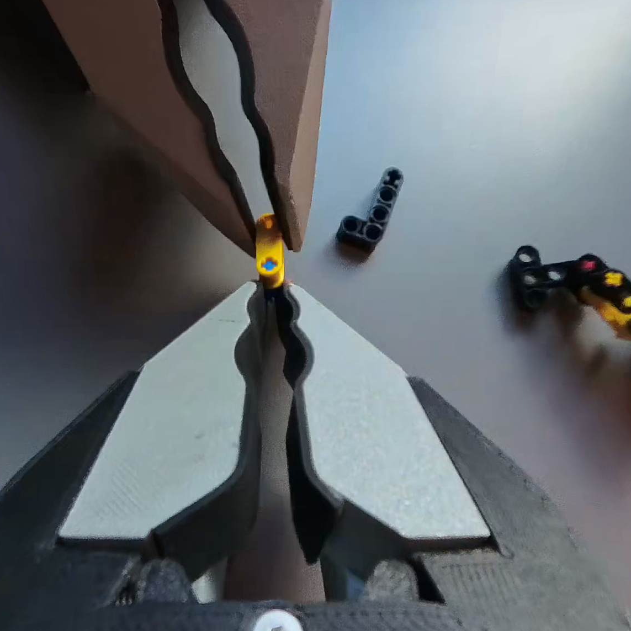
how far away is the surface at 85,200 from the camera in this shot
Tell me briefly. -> About 0.153 m from the camera.
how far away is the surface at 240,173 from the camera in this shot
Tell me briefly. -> About 0.165 m from the camera.
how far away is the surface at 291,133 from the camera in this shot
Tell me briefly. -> About 0.118 m from the camera.
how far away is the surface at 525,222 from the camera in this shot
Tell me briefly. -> About 0.178 m from the camera.
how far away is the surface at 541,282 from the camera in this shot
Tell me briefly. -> About 0.160 m from the camera.
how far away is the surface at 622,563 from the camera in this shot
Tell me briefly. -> About 0.148 m from the camera.
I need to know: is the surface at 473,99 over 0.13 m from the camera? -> yes
